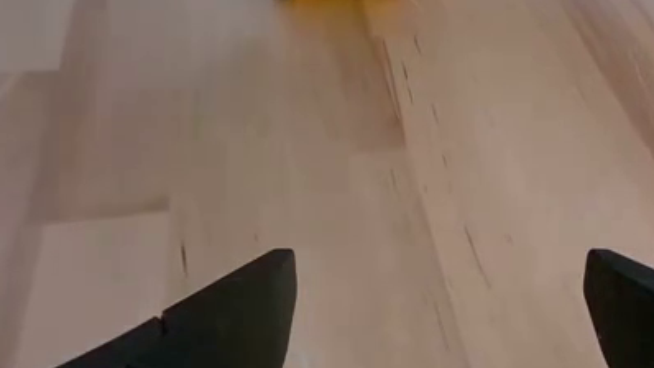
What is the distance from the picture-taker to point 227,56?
24.8 centimetres

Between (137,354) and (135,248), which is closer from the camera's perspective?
(137,354)

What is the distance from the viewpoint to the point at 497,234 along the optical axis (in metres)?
0.195

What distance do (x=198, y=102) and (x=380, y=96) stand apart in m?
0.078

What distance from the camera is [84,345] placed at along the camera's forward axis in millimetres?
169

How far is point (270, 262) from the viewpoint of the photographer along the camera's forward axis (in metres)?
0.099

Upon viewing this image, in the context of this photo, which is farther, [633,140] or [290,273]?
[633,140]

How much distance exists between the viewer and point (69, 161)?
0.689 ft

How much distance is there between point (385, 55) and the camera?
0.832 feet

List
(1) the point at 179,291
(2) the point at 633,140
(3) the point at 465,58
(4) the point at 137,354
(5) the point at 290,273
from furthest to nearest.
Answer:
(3) the point at 465,58 > (2) the point at 633,140 > (1) the point at 179,291 > (5) the point at 290,273 > (4) the point at 137,354

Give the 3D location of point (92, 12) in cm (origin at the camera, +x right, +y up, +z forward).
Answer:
(-10.8, 8.1, 26.3)

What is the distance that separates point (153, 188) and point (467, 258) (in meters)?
0.117

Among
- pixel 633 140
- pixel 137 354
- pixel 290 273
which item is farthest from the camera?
pixel 633 140

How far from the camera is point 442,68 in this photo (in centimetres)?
25.0

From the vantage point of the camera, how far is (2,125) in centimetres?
22.0

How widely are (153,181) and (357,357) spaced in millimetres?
99

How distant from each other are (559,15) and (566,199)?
0.425 feet

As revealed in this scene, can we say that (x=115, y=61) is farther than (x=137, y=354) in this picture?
Yes

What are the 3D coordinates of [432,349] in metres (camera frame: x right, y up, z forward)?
(0.035, -0.053, 0.169)

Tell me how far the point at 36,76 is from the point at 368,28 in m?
0.147

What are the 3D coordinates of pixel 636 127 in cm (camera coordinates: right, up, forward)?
(14.5, 2.7, 23.2)

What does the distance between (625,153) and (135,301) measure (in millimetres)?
204

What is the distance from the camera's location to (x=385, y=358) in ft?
0.549
